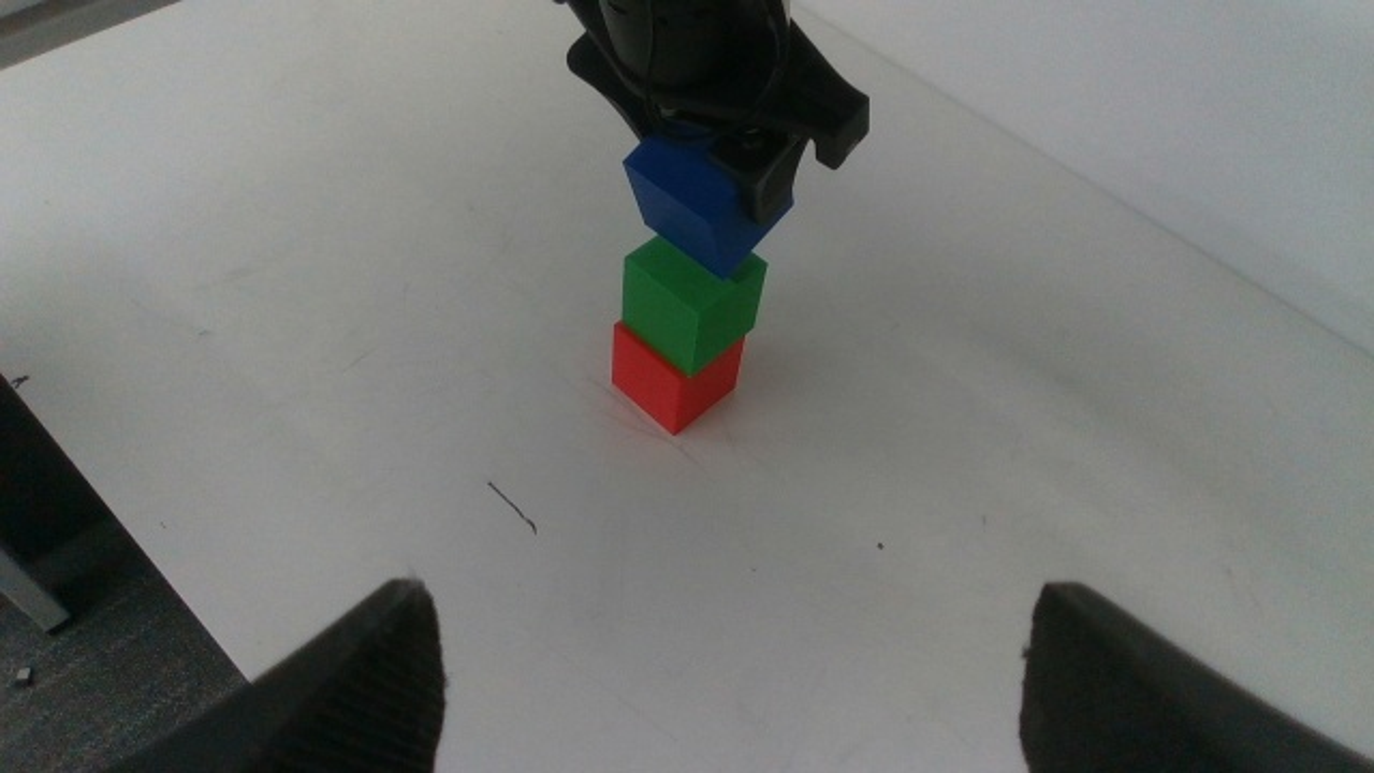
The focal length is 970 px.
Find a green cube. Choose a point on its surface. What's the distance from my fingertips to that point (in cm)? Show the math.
Where the fingertips would meet: at (732, 653), depth ≈ 11.9 cm
Green cube: at (690, 310), depth ≈ 44.4 cm
Forward = object depth - fingertip depth = 44.4 - 11.9 = 32.5 cm
Right of the fingertips ≈ 0.1 cm
Down from the fingertips ≈ -6.9 cm
Straight-line distance = sqrt(forward^2 + right^2 + down^2) = sqrt(32.5^2 + 0.1^2 + (-6.9)^2) = 33.2 cm
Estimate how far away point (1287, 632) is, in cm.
48.3
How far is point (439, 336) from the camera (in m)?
0.546
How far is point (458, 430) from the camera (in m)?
0.509
